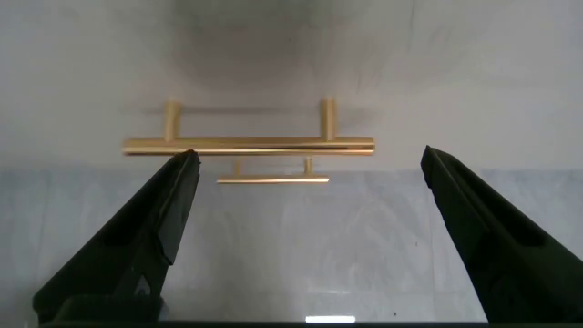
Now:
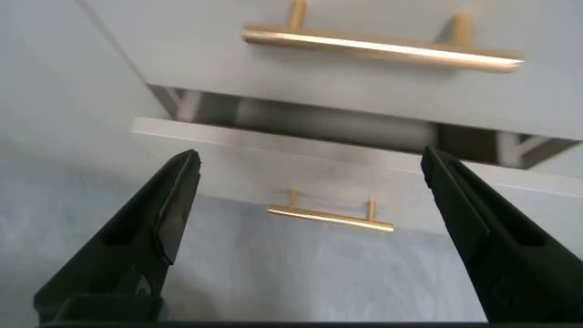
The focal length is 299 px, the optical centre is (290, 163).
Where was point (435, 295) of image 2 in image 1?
[430, 241]
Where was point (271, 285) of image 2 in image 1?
[231, 261]
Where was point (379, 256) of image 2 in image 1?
[359, 205]
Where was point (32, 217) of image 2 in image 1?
out of view
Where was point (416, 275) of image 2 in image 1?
[406, 221]
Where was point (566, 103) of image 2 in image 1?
out of view
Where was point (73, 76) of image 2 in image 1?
out of view
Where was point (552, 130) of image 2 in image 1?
out of view
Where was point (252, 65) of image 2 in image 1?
out of view
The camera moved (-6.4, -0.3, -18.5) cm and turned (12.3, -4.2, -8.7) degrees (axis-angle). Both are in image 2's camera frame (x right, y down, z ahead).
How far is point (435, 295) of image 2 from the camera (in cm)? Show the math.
Same point in image 1: (430, 241)
Lens distortion: small
With the camera's turn undone = (430, 241) rotated by (-12.3, 4.2, 8.7) degrees = (452, 345)
Parallax in y = 345 - 295 = 50 px
Pixels from centre = 345 - 163 = 182 px
Depth = (focal length * move down - pixels from centre * move ahead) / parallax = (299 * (-0.3) - 182 * (-18.5)) / 50 = (-89.7 - (-3367)) / 50 = 3277.3 / 50 = 65.5 cm
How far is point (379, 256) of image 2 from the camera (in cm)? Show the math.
Same point in image 1: (359, 205)
Lens distortion: small
With the camera's turn undone = (359, 205) rotated by (-12.3, 4.2, 8.7) degrees = (375, 288)
Parallax in y = 288 - 256 = 32 px
Pixels from centre = 288 - 163 = 125 px
Depth = (focal length * move down - pixels from centre * move ahead) / parallax = (299 * (-0.3) - 125 * (-18.5)) / 32 = (-89.7 - (-2312.5)) / 32 = 2222.8 / 32 = 69.5 cm
